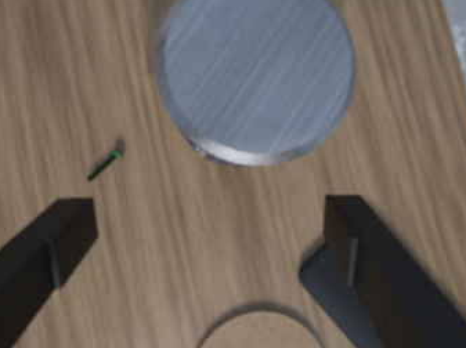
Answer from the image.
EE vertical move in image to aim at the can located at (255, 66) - up
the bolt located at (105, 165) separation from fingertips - 10.5 cm
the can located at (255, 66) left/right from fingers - 1.7 cm to the right
